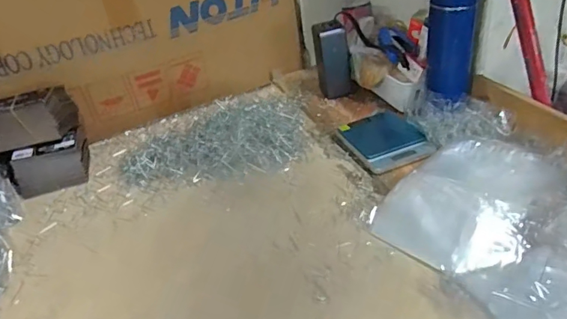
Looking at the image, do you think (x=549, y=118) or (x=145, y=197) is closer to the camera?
(x=549, y=118)

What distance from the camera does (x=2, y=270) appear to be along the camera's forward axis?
581mm

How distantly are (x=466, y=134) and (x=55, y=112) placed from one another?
0.588m

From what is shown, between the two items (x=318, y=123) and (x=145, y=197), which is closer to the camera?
(x=145, y=197)

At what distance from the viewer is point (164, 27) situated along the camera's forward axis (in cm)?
79.0

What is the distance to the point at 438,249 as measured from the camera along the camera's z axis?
525mm

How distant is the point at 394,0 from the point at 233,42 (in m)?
0.305

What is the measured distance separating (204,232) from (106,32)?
0.367 metres

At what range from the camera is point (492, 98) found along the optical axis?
2.209 ft

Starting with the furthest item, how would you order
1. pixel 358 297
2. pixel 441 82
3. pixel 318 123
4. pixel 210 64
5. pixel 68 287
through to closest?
pixel 210 64 > pixel 318 123 > pixel 441 82 > pixel 68 287 > pixel 358 297

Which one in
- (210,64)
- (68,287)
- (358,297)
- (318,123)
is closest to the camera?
(358,297)

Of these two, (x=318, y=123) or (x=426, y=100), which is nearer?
(x=426, y=100)

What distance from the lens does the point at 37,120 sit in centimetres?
68.0

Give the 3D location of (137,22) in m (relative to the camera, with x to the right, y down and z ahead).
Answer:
(-0.234, -0.219, 0.762)

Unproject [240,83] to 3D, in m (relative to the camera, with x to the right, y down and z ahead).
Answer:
(-0.083, -0.147, 0.915)

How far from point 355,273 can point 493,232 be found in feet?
0.512

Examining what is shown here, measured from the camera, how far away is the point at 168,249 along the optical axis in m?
0.602

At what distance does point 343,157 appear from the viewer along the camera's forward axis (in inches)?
27.95

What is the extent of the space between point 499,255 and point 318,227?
20.9cm

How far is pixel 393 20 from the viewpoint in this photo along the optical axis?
84.2 centimetres

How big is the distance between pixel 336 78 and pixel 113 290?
1.605ft

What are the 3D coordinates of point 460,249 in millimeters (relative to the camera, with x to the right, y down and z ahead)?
(192, 97, 518)

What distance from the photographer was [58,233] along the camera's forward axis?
0.650 m
